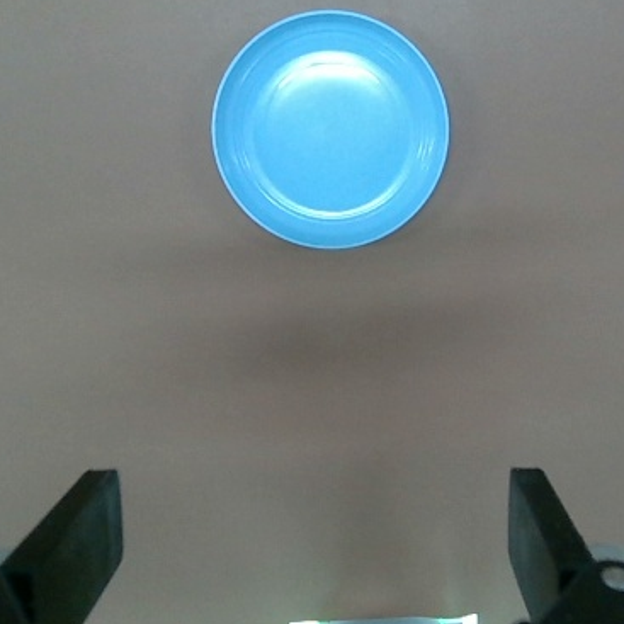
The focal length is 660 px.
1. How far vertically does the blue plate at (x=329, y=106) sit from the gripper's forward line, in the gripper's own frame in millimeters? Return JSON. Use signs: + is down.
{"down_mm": -135}
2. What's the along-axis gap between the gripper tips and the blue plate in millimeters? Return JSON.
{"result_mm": 411}
